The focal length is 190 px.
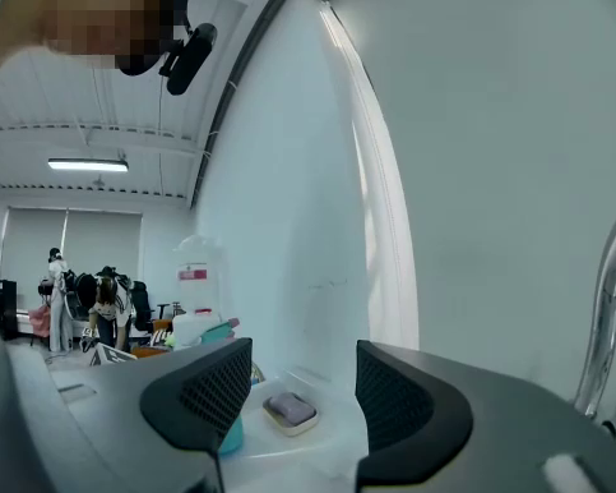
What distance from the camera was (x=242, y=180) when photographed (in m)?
0.913

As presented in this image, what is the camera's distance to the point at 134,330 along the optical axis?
2467 millimetres

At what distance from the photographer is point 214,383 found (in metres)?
0.063

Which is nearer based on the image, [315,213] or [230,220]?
[315,213]

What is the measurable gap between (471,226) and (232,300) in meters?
1.005

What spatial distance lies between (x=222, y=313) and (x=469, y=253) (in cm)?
125.9

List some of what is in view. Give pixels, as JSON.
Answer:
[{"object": "bottle", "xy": [230, 433]}]

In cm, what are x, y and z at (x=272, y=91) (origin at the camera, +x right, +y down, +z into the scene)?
(-15.5, -68.9, 71.6)

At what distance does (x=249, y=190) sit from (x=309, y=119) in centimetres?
44.8

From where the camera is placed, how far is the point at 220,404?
0.209 ft

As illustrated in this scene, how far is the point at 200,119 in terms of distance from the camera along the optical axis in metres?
1.891

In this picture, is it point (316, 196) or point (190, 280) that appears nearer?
point (316, 196)

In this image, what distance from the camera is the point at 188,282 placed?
105.7cm

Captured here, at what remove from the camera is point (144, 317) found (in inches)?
104.04

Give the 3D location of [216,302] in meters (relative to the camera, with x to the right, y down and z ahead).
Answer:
(-0.586, 0.354, 1.133)

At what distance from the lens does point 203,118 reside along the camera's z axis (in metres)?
1.678

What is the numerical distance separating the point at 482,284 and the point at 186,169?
3817 mm

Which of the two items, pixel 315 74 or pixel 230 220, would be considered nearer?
pixel 315 74
